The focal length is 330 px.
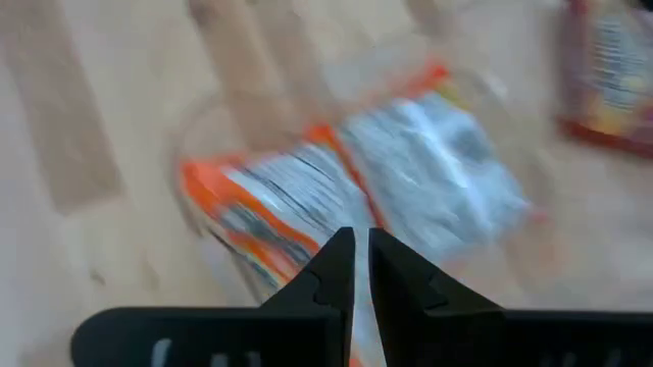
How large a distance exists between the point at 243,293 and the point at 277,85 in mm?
154

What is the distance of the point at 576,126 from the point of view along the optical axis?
0.283 m

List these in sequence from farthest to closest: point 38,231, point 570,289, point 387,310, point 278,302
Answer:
point 570,289 > point 38,231 > point 387,310 > point 278,302

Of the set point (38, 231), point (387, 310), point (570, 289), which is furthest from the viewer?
point (570, 289)

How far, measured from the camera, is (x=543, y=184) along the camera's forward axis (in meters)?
0.266

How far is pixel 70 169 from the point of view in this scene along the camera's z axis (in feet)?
0.717

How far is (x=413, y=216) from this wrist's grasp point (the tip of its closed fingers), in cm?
10.0

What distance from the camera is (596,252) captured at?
0.257 meters

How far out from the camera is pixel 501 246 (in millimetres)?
248

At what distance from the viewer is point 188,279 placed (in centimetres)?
21.2

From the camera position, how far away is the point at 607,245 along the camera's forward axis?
0.853ft

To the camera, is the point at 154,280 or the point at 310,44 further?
the point at 310,44

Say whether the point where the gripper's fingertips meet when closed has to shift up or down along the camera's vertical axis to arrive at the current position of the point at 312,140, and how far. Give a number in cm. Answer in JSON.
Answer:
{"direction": "up", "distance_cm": 5.0}

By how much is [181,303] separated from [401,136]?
0.176 meters

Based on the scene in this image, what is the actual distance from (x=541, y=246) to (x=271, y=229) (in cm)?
20.4

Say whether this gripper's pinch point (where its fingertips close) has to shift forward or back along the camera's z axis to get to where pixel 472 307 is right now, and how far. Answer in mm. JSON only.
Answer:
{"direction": "back", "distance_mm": 50}

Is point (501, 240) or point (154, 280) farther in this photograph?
point (501, 240)

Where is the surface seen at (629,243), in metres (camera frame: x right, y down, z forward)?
(0.237, 0.048, 0.263)

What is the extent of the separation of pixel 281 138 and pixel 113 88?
12.5 centimetres

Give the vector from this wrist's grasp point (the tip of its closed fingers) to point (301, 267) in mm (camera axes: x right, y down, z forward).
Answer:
(-32, 37, 111)

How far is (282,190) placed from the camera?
0.744 feet

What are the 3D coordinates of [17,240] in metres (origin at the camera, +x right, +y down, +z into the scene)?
(-0.197, 0.035, 0.205)

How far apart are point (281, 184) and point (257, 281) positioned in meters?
0.067

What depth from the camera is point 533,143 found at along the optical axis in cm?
27.4

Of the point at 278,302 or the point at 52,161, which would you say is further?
the point at 52,161

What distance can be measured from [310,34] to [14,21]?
0.703 feet

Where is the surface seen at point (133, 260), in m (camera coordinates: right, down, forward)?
(-0.128, 0.049, 0.211)
